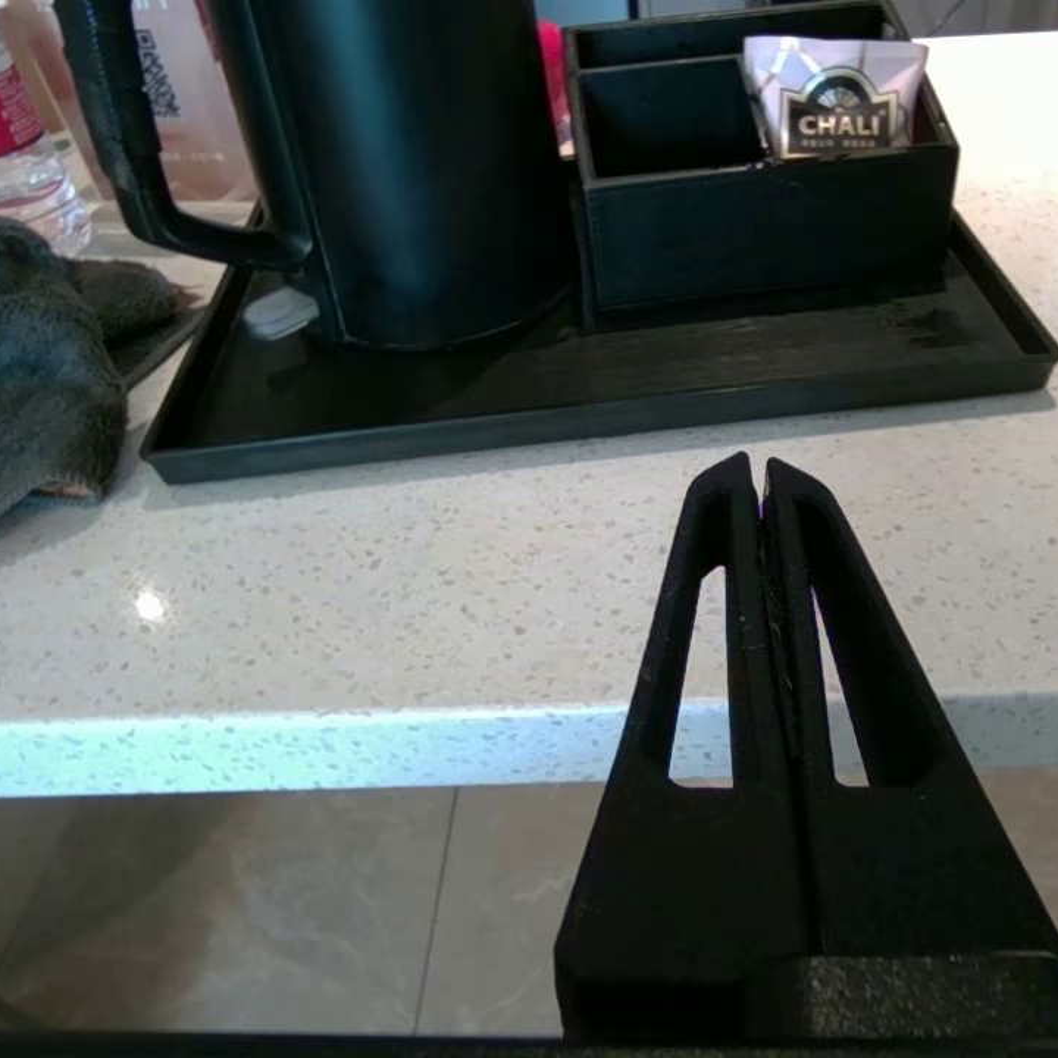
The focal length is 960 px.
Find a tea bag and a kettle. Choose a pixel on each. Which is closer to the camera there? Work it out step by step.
Tea bag: at (833, 85), depth ≈ 42.1 cm
Kettle: at (390, 97), depth ≈ 35.0 cm
Depths: 35.0 < 42.1
Answer: kettle
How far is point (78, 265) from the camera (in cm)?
43.1
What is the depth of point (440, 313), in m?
0.41
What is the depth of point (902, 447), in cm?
36.4
